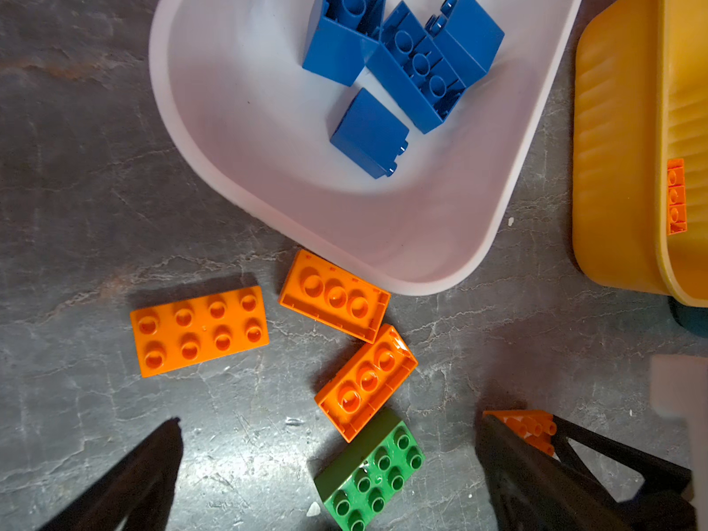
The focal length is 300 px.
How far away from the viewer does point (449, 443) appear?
229 millimetres

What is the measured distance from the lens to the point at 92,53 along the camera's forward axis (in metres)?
0.138

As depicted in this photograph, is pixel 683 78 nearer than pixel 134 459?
No

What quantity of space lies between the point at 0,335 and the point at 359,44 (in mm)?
215

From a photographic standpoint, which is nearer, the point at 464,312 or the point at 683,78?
the point at 464,312

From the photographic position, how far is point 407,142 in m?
0.194

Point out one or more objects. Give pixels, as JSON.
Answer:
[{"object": "white tub", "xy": [229, 151]}]

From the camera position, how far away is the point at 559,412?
27.8cm

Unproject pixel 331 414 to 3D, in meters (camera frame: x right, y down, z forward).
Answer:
(-0.014, 0.085, 0.182)

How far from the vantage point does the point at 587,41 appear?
10.46 inches

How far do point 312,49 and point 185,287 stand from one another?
13.8 cm

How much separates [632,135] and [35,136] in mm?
366

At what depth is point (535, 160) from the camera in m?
0.264

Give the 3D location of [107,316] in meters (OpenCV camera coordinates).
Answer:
(-0.125, 0.024, 0.141)

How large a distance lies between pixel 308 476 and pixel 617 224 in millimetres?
277

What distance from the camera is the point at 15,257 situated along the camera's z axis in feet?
0.414

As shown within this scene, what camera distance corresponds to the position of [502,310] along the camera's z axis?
0.250 metres

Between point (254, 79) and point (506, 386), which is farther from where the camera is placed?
point (506, 386)
